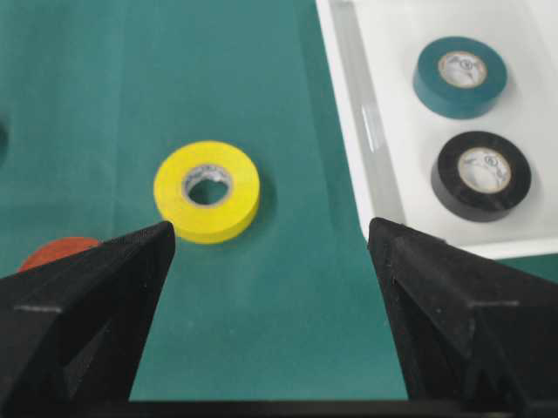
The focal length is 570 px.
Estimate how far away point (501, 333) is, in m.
0.080
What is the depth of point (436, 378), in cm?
11.7
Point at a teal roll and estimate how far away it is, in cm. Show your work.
Position in the image: (459, 76)
Edge pixels: (418, 61), (499, 93)
Size in pixels = √((499 − 418)² + (93 − 61)²) = 87 px
Real size ≈ 6.6 cm
Distance = focal length × real size ÷ size in pixels = 570 × 6.6 ÷ 87 = 43.2 cm
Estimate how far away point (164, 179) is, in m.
0.394
